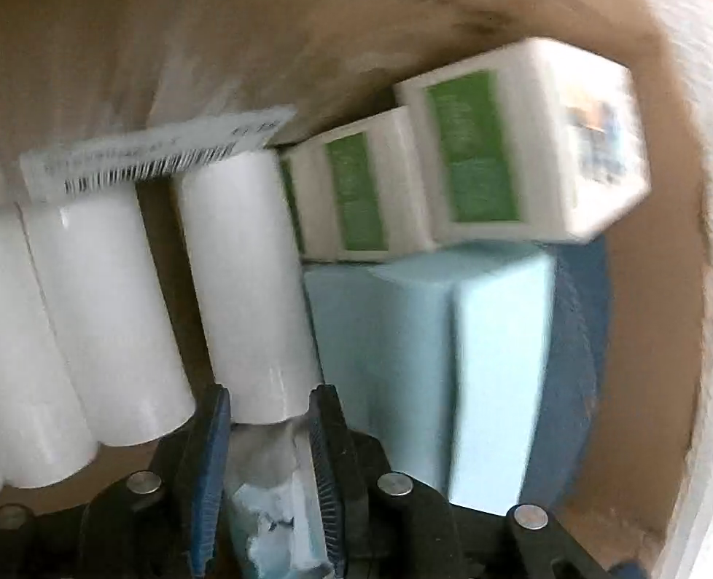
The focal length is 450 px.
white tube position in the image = (246, 281)
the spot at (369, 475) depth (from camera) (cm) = 9.0
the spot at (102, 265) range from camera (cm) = 13.9
